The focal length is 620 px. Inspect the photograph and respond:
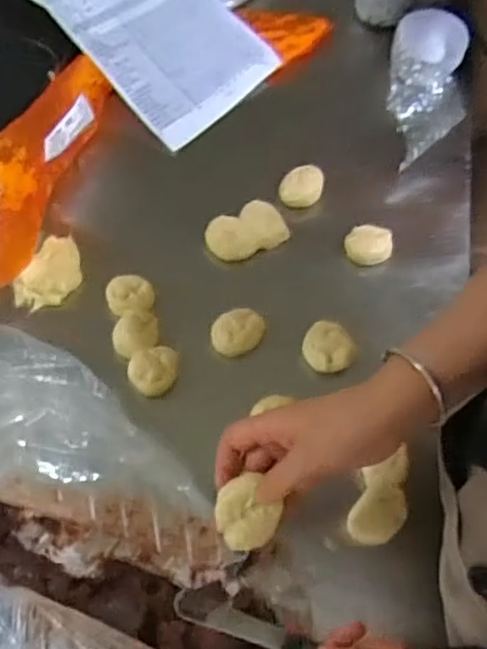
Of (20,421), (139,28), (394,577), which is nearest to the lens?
(20,421)

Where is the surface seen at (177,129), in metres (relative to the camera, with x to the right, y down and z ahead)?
(-0.089, -0.251, 0.825)

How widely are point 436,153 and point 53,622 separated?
0.69 meters

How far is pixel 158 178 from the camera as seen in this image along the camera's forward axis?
849 millimetres

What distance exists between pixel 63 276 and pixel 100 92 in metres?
0.28

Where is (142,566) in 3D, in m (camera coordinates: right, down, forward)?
(-0.097, 0.232, 0.577)

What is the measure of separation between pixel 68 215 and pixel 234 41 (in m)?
0.34

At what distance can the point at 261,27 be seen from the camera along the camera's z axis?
920 millimetres

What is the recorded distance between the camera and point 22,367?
602mm

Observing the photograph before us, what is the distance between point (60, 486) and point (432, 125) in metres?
0.60

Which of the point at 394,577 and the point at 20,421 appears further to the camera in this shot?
the point at 394,577

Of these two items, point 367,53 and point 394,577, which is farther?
point 367,53

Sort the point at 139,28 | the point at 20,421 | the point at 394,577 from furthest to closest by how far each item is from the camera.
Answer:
the point at 139,28 → the point at 394,577 → the point at 20,421

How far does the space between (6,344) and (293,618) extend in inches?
15.10

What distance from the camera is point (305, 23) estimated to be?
920 mm

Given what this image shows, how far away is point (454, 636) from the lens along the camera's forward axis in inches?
20.92

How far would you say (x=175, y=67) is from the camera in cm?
84.9

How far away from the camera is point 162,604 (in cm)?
54.7

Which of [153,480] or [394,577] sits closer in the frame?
[153,480]

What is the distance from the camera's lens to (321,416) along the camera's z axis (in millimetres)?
443

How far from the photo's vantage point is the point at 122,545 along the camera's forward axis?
57.9cm

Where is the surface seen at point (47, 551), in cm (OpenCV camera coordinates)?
(-18.6, 21.6, 57.0)

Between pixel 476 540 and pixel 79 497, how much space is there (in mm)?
341
